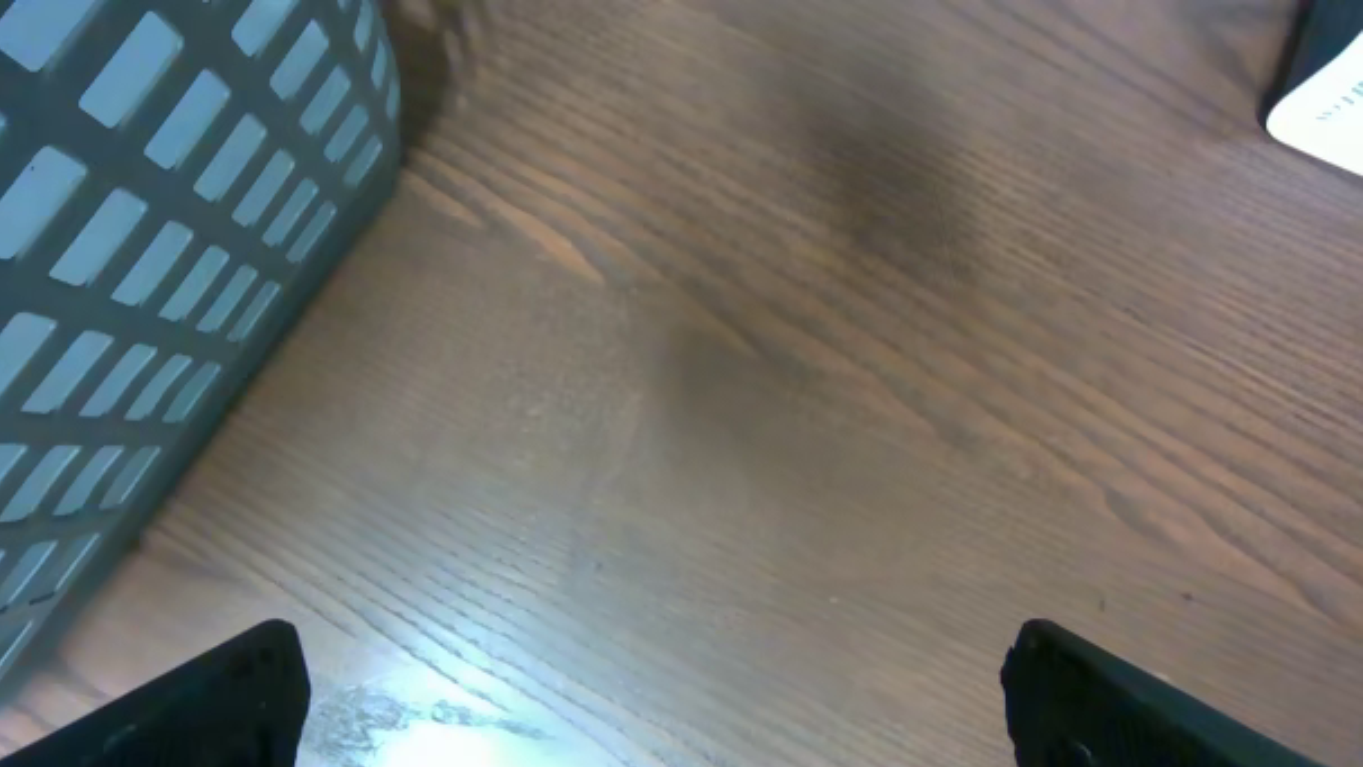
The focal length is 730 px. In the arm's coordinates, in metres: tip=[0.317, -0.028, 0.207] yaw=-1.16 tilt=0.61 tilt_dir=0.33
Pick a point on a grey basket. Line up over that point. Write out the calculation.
Grey basket: pixel (160, 136)
Going straight down, the gripper lands at: (617, 565)
Offset right in the image ≈ -0.116 m
Offset up in the image ≈ 0.110 m
Image right, in the arm's axes = (cos(yaw), sin(yaw)) = (cos(-1.16), sin(-1.16)) = (0.399, -0.917)
Image up, in the arm's axes = (-sin(yaw), cos(yaw)) = (0.917, 0.399)
Move = offset right × image right + offset up × image up = -0.116 × (0.399, -0.917) + 0.110 × (0.917, 0.399) = (0.055, 0.150) m
New position = tip + move = (0.317, -0.028) + (0.055, 0.150) = (0.372, 0.122) m
Length of the move = √(0.055² + 0.150²) = 0.160 m
Lined up before the move (within 0.02 m)? 0.160 ≥ 0.02, so no
